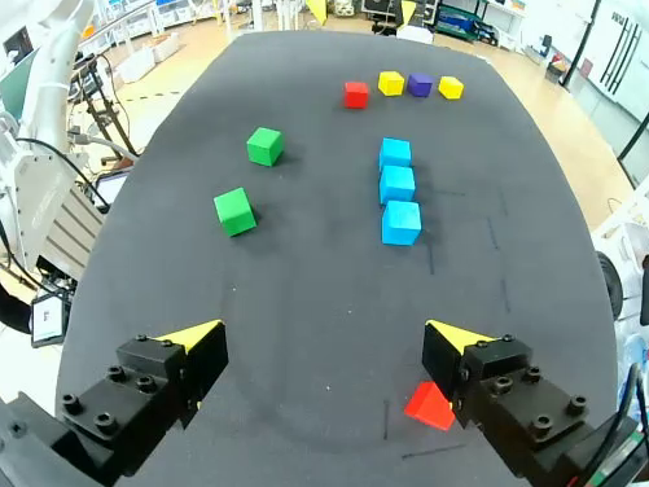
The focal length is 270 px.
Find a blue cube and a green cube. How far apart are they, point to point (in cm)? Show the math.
Blue cube: at (402, 215), depth ~ 24.1 cm
Green cube: at (232, 206), depth ~ 23.8 cm
Gap across the image ~ 15.4 cm
Depth gap = 24.1 - 23.8 = 0.3 cm
Straight-line distance = sqrt(gap across the image**2 + depth gap**2) = sqrt(15.4**2 + 0.3**2) = 15.4 cm
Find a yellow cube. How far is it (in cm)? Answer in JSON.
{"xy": [391, 82], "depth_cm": 38.3}
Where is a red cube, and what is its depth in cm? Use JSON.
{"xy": [356, 92], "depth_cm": 35.2}
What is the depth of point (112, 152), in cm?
130.3
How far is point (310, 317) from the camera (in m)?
0.219
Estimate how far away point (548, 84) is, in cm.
251.9
